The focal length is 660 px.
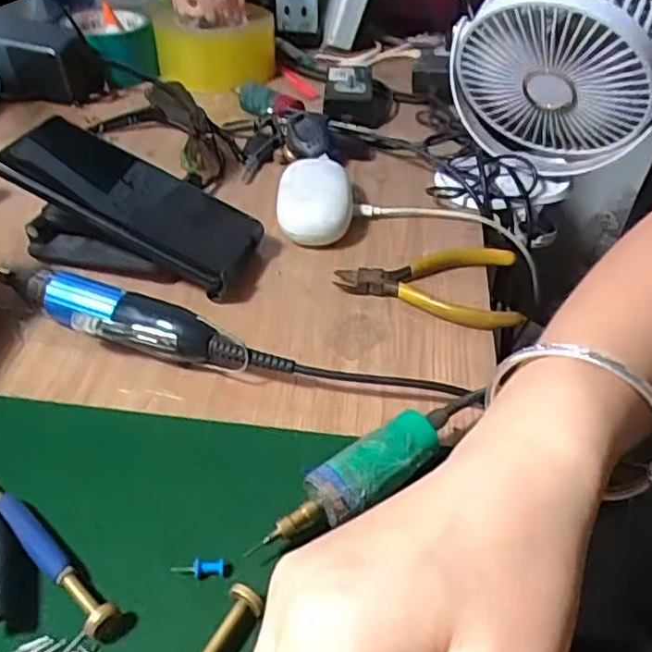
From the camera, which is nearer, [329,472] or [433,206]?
[329,472]

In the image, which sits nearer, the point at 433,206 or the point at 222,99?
the point at 433,206

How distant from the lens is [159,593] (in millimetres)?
284

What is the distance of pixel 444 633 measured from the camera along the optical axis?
0.142m

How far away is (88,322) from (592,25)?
1.207ft

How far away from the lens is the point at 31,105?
26.27 inches

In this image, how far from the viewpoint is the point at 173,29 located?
71.0 cm

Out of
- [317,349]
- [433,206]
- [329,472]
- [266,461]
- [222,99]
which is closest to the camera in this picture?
[329,472]

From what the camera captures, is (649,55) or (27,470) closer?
(27,470)

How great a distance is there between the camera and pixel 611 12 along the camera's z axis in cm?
42.2

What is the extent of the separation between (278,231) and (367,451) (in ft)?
0.759

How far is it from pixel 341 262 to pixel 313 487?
0.204 m

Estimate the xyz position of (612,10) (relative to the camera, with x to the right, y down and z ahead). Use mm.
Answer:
(184, -202, 422)

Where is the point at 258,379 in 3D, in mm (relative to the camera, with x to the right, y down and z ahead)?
(-39, 31, 382)

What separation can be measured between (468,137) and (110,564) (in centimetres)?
43.3

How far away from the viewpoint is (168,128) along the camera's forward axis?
0.613 meters

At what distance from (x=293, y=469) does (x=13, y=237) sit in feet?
0.965

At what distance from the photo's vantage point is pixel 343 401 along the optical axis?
1.223 feet

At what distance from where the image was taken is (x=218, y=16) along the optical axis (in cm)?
69.3

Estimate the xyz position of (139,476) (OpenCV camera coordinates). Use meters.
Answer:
(-0.093, 0.075, 0.330)

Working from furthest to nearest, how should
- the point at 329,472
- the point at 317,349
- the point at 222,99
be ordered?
1. the point at 222,99
2. the point at 317,349
3. the point at 329,472

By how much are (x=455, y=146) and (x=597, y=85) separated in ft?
0.438

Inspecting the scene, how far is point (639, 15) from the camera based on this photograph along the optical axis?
0.437 meters
